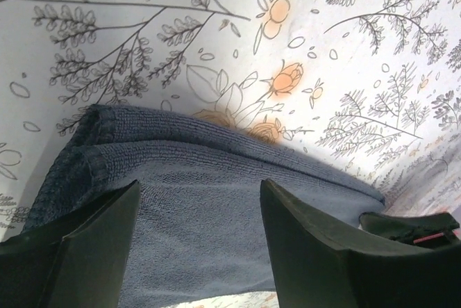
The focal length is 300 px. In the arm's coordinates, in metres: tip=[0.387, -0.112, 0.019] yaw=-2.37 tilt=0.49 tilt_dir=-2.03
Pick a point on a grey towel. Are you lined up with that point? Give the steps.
Grey towel: at (199, 165)
Going straight down, the gripper lands at: (193, 174)
Error right in the image: about 0.003 m
Error up in the image: about 0.006 m
Image right, in the arm's axes = (cos(yaw), sin(yaw)) = (cos(-2.37), sin(-2.37)) = (-0.717, -0.697)
Image up, in the arm's axes = (-sin(yaw), cos(yaw)) = (0.697, -0.717)
Move = error right * image right + error up * image up = 0.003 * (-0.717, -0.697) + 0.006 * (0.697, -0.717) = (0.002, -0.006) m
New position = tip + move = (0.387, -0.112) + (0.002, -0.006) = (0.389, -0.118) m
Distance to move = sqrt(0.002^2 + (-0.006)^2) = 0.006 m
Lined up (within 0.02 m)? 0.006 < 0.02, so yes
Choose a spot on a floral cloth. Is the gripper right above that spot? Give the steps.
Floral cloth: at (338, 64)
Going straight down, the gripper lands at: (193, 174)
Error right in the image: about 0.096 m
Error up in the image: about 0.036 m
Image right, in the arm's axes = (cos(yaw), sin(yaw)) = (cos(-2.37), sin(-2.37)) = (-0.717, -0.697)
Image up, in the arm's axes = (-sin(yaw), cos(yaw)) = (0.697, -0.717)
Move = error right * image right + error up * image up = 0.096 * (-0.717, -0.697) + 0.036 * (0.697, -0.717) = (-0.044, -0.093) m
New position = tip + move = (0.387, -0.112) + (-0.044, -0.093) = (0.343, -0.205) m
Distance to move = sqrt((-0.044)^2 + (-0.093)^2) = 0.103 m
Lined up (within 0.02 m)? 0.103 >= 0.02, so no
